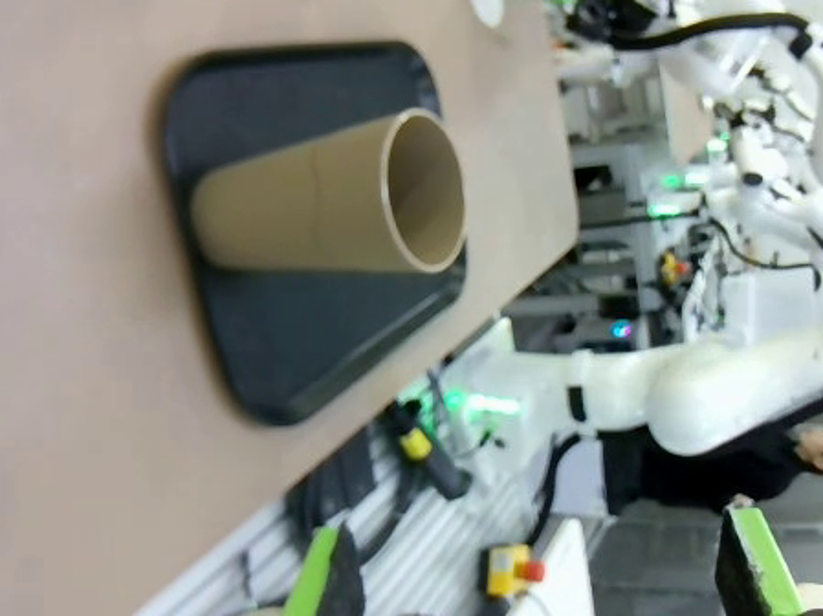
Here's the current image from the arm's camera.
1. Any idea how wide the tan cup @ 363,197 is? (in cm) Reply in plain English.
The width across the tan cup @ 363,197 works out to 7.2 cm.
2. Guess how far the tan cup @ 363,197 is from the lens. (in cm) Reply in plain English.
Measured from the camera, the tan cup @ 363,197 is 31.5 cm away.
